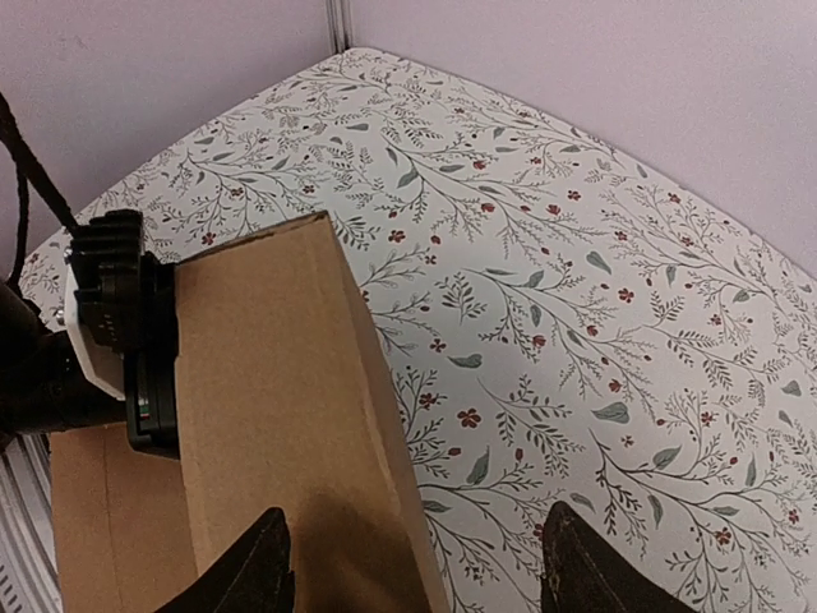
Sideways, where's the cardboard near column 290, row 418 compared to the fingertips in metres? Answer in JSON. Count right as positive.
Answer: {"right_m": -0.033}
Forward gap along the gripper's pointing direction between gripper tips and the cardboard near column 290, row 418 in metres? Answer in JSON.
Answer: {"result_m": 0.025}
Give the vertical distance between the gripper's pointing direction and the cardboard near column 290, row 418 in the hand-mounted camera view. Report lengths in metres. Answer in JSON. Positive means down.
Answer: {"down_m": -0.013}
